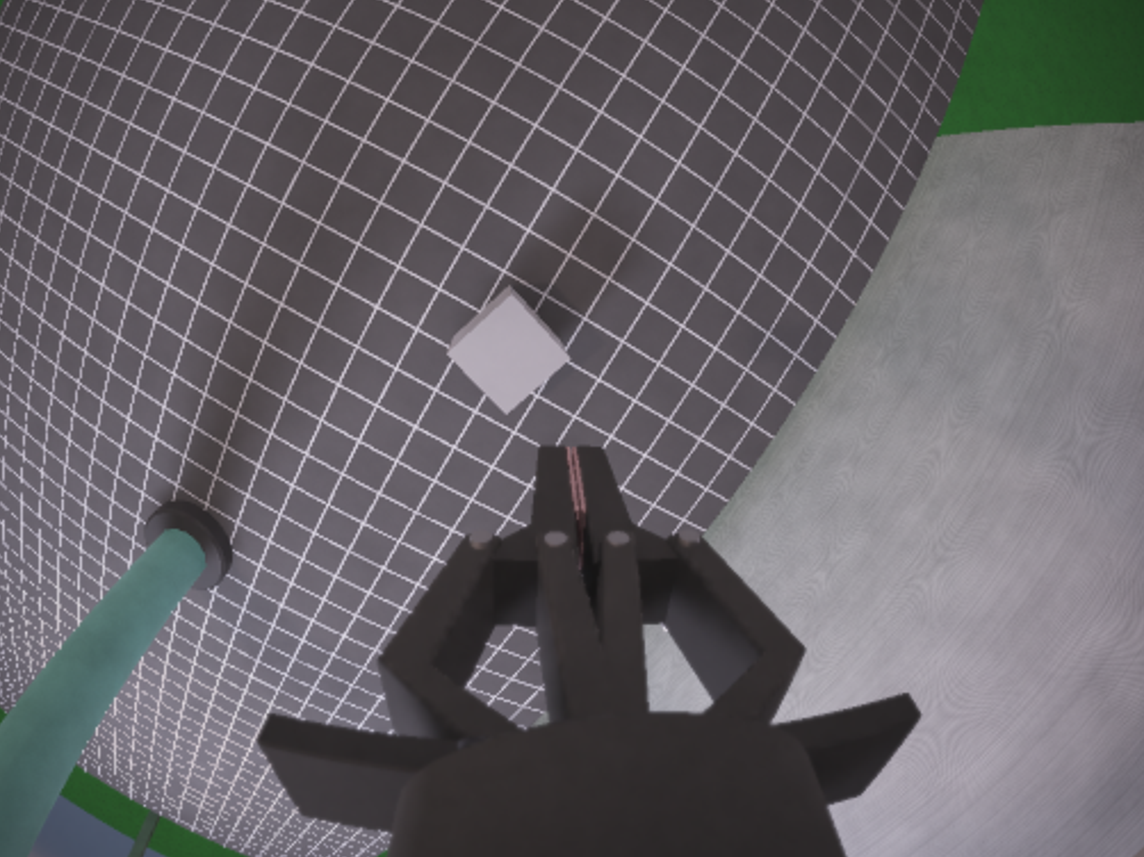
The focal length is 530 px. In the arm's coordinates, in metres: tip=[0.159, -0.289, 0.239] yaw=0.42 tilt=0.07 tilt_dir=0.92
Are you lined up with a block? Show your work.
Block: at (507, 349)
Where the gripper would land: (532, 345)
Offset right in the image: about -0.016 m
Offset up in the image: about -0.003 m
Image right, in the arm's axes = (cos(yaw), sin(yaw)) = (cos(0.42), sin(0.42)) = (0.913, 0.408)
Image up, in the arm's axes = (-sin(yaw), cos(yaw)) = (-0.408, 0.913)
Move = offset right * image right + offset up * image up = -0.016 * (0.913, 0.408) + (-0.003) * (-0.408, 0.913) = (-0.013, -0.009) m
Target = tip + move = (0.159, -0.289) + (-0.013, -0.009) = (0.146, -0.298) m
Length of the move = sqrt((-0.013)^2 + (-0.009)^2) = 0.016 m
Lined up (within 0.02 m)? 0.016 < 0.02, so yes
